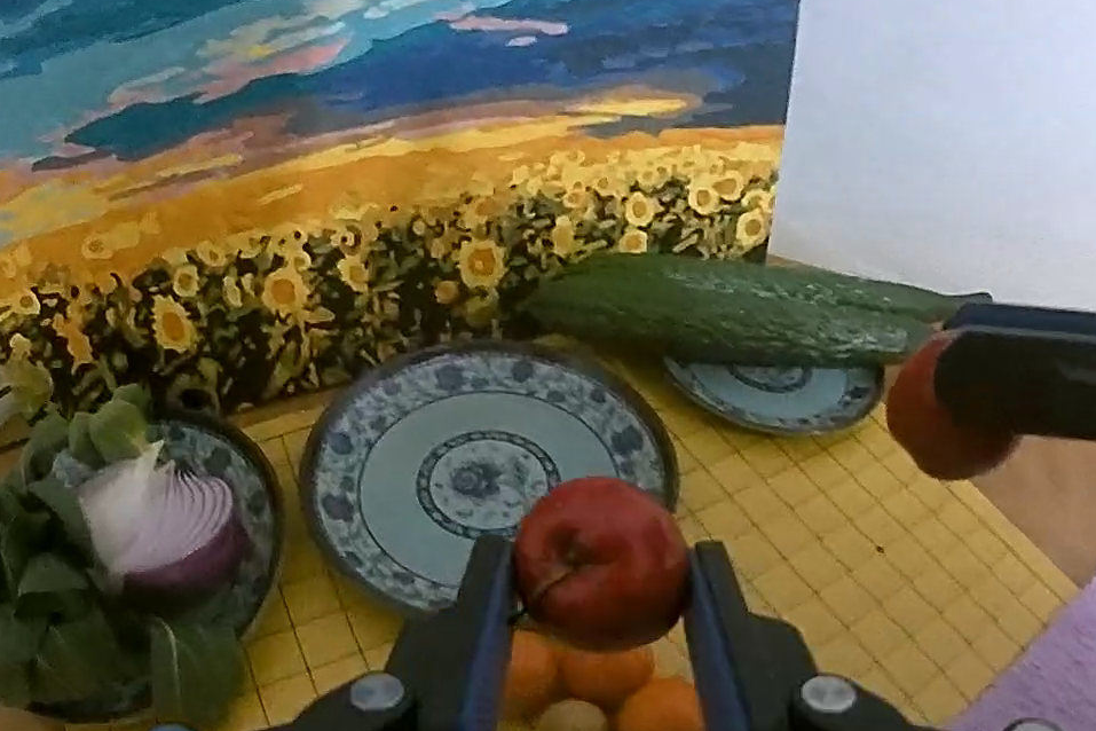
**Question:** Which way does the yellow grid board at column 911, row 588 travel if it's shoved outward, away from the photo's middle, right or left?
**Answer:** right

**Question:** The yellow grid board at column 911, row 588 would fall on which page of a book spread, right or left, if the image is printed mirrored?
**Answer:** left

